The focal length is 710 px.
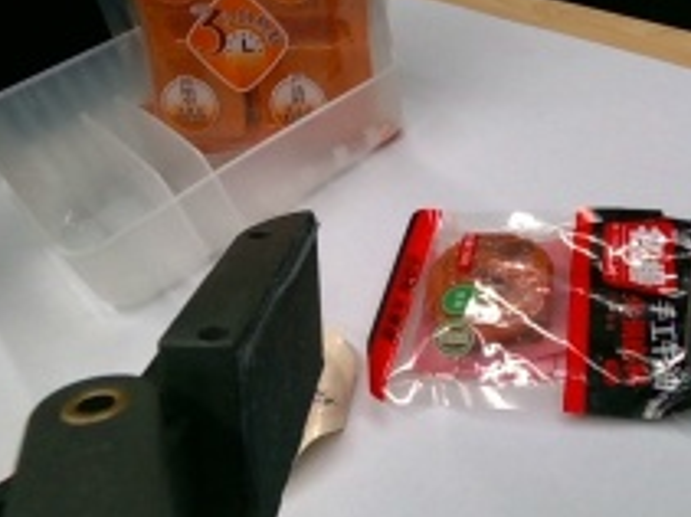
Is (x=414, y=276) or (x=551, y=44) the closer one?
(x=414, y=276)

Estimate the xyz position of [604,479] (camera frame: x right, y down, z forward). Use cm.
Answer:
(9.5, 8.1, 25.6)

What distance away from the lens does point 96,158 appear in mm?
488

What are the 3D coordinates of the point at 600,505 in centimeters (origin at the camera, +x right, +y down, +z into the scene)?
(9.1, 8.8, 24.9)

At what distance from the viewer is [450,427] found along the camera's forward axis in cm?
29.3

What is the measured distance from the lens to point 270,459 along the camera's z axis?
7.9 centimetres

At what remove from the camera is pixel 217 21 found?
430mm

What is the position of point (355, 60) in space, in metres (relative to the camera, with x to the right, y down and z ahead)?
(0.007, -0.123, 0.436)

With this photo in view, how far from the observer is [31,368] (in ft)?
1.305

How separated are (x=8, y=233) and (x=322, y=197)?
0.721ft

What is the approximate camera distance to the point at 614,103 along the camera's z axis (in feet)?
1.398

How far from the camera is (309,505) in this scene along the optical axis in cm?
28.7

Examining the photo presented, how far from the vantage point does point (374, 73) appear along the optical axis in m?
0.442

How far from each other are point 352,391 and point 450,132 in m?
0.204

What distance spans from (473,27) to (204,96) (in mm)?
232

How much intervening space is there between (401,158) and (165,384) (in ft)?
1.260

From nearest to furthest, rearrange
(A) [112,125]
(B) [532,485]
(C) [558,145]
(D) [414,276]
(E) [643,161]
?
1. (B) [532,485]
2. (D) [414,276]
3. (E) [643,161]
4. (C) [558,145]
5. (A) [112,125]

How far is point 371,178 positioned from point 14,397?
0.726ft

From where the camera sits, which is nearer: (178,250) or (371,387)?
(371,387)

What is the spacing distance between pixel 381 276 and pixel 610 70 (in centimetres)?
22.6

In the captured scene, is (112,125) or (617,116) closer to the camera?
(617,116)

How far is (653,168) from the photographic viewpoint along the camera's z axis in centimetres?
37.2

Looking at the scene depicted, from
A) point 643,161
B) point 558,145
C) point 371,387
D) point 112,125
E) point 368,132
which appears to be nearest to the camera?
point 371,387
